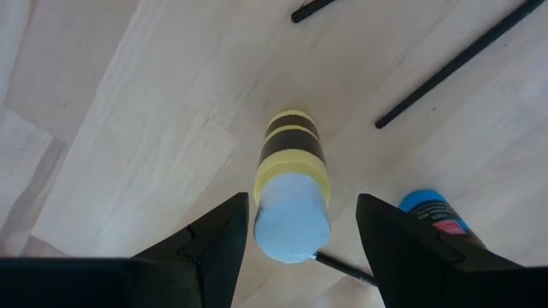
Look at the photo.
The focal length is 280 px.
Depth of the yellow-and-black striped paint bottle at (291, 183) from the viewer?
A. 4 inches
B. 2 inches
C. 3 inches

A

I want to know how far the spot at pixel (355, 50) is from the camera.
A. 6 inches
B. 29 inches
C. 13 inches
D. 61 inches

A

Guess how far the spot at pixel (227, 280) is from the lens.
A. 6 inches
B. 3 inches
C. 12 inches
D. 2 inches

B

